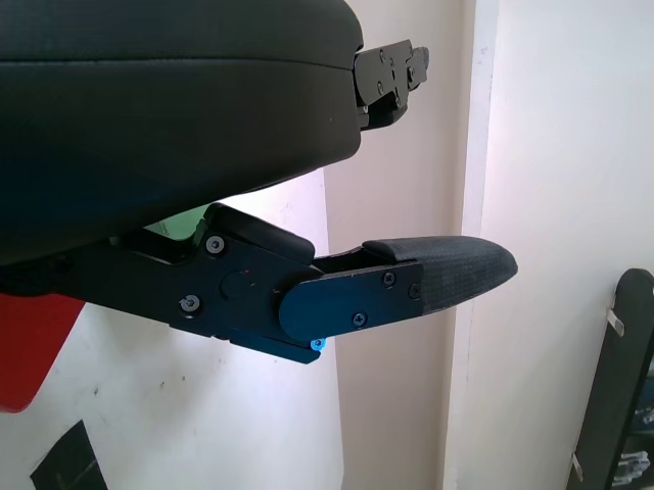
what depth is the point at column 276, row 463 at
The distance between the lens and the point at column 276, row 463 is 16.2 inches.
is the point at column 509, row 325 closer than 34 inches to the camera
Yes
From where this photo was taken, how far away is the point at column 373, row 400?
As far as I can tell, the point at column 373, row 400 is 29.5 inches from the camera.
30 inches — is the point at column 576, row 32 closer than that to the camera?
Yes
